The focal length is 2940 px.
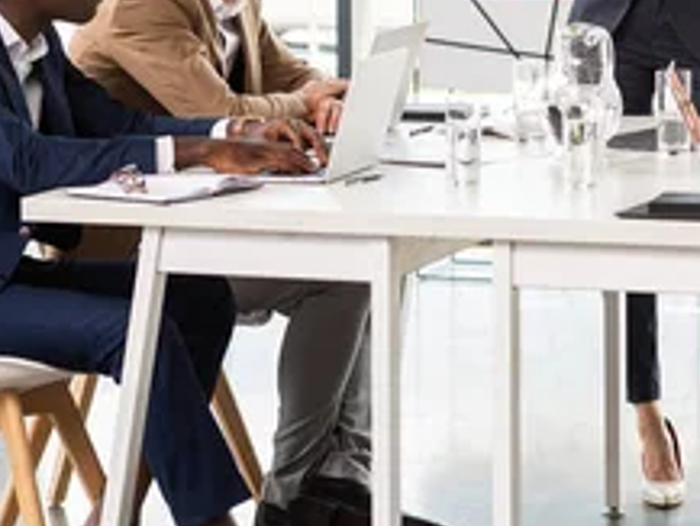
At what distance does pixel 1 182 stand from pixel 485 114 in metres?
1.02

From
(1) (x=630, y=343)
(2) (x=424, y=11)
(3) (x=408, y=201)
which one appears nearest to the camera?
(3) (x=408, y=201)

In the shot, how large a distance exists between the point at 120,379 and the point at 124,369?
1.2 inches

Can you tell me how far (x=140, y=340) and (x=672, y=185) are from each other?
2.85ft

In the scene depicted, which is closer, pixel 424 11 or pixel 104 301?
pixel 104 301

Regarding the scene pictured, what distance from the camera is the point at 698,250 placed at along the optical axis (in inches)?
166

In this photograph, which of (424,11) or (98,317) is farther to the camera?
(424,11)

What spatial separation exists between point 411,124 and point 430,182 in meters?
0.76

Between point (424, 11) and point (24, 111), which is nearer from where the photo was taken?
point (24, 111)

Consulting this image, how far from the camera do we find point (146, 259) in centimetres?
447

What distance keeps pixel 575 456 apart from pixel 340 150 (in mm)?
1677

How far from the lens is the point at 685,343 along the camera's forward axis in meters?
7.41

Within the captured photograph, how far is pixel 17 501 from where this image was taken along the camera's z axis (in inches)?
198

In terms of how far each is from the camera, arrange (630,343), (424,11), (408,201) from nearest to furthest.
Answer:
(408,201) < (630,343) < (424,11)

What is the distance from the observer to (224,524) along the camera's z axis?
181 inches

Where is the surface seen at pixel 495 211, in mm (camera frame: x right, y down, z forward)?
(213, -76, 4308)

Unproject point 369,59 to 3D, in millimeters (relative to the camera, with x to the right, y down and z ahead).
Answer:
(30, -317, 4585)

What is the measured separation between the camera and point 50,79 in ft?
16.3

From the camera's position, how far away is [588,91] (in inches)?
189

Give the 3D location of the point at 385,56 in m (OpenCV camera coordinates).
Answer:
(0.06, -0.33, 4.67)

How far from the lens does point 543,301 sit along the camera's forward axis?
7.99 meters

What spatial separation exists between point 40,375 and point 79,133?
495 mm

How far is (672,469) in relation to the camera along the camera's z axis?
565cm
